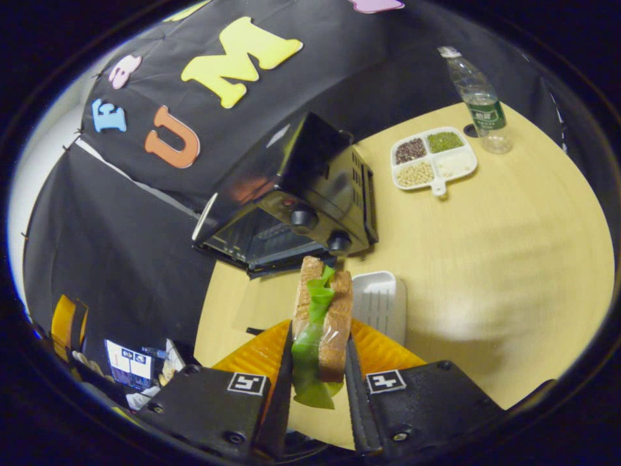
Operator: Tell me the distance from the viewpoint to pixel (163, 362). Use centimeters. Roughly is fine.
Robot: about 71 centimeters
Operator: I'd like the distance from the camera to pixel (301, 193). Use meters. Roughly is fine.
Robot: about 0.21 meters
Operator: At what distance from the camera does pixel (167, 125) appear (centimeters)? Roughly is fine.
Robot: about 57 centimeters
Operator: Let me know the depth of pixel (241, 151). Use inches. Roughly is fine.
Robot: about 27 inches
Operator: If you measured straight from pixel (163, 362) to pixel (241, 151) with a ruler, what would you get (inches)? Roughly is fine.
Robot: about 51 inches
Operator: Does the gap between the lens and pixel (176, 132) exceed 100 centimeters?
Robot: no
